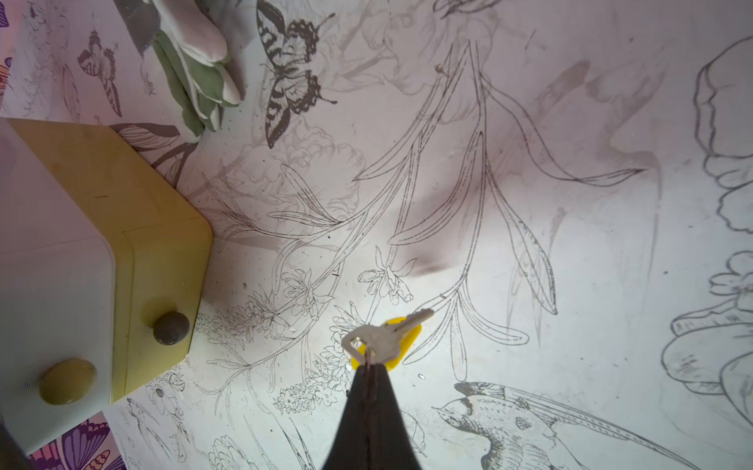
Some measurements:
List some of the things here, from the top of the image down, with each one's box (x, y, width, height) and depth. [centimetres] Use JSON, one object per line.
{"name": "green and white glove", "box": [152, 0, 88, 138], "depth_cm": 15.1}
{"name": "yellow plastic piece", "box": [9, 119, 203, 282], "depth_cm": 21.4}
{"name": "yellow plastic piece", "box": [40, 358, 57, 47], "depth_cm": 19.4}

